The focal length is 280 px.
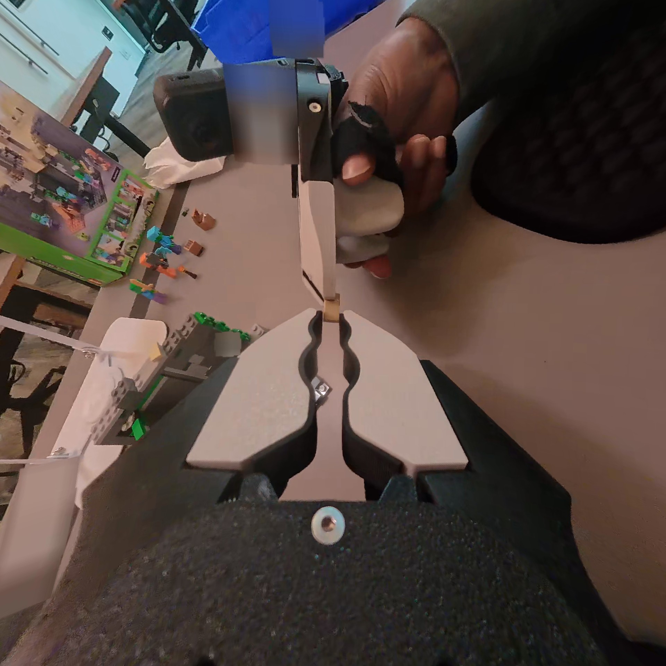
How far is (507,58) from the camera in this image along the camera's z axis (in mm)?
181

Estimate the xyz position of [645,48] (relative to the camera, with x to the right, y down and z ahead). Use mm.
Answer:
(191, -174, 171)

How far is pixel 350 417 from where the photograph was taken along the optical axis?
0.07 m

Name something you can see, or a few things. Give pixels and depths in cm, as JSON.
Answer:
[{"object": "grey-and-green partial build", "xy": [180, 346], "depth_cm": 20.6}, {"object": "white tray", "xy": [119, 360], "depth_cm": 38.4}, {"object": "lego box", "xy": [61, 216], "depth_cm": 41.0}, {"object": "grey table", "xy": [504, 360], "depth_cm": 16.9}]

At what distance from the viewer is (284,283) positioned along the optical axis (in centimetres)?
28.5

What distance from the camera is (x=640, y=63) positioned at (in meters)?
0.17

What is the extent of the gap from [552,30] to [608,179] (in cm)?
10.8

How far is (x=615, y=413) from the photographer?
0.14m

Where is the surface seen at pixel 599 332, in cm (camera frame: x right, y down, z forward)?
(14.5, 0.0, 15.2)

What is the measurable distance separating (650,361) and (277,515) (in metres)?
0.19

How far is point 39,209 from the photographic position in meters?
0.39

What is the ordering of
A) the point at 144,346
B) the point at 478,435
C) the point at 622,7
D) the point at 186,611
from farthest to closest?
the point at 144,346 > the point at 622,7 > the point at 478,435 > the point at 186,611

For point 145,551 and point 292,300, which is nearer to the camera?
point 145,551

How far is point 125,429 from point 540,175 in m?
0.33

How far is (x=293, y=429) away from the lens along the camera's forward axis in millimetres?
70

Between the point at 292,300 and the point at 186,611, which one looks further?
the point at 292,300

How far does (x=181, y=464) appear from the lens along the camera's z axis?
0.06 metres

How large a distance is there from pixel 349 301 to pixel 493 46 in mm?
186
